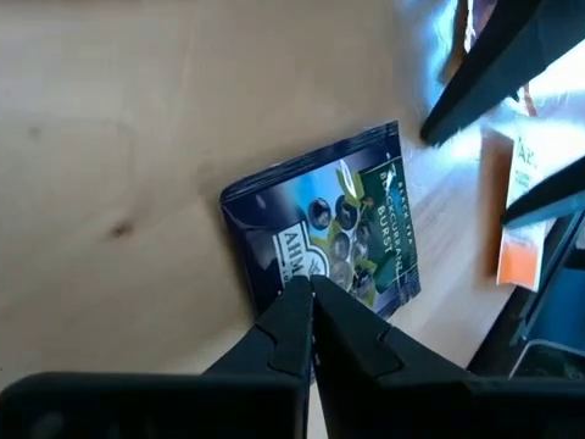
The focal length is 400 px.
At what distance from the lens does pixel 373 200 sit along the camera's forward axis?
12.6 centimetres

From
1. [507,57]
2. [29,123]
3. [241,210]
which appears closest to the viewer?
[29,123]

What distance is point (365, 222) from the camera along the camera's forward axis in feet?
0.406

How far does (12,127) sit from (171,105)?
0.032 metres

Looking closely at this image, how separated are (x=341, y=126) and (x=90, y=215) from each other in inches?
3.08

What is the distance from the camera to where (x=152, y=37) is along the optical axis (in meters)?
0.086

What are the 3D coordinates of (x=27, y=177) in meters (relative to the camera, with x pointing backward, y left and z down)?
(-0.071, 0.050, -0.008)

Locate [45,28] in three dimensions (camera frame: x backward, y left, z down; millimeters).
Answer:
(-73, 48, -37)

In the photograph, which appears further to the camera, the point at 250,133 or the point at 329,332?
the point at 250,133

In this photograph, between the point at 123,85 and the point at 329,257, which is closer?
the point at 123,85

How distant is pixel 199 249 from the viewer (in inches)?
3.68

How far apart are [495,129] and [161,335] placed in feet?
0.619

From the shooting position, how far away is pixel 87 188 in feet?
0.254

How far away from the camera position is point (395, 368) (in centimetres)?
5.9

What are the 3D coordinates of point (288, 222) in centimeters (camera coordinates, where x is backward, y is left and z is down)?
(-10.4, 0.1, 0.1)

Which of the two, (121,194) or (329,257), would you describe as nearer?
(121,194)

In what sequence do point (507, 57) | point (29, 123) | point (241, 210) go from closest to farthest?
point (29, 123) → point (241, 210) → point (507, 57)

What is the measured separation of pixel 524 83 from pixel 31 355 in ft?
0.598

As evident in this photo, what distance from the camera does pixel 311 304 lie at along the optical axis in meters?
0.086

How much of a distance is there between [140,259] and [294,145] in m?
0.053

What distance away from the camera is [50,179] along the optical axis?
73 mm

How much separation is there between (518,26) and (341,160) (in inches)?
3.49

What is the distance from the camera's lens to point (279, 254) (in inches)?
4.01
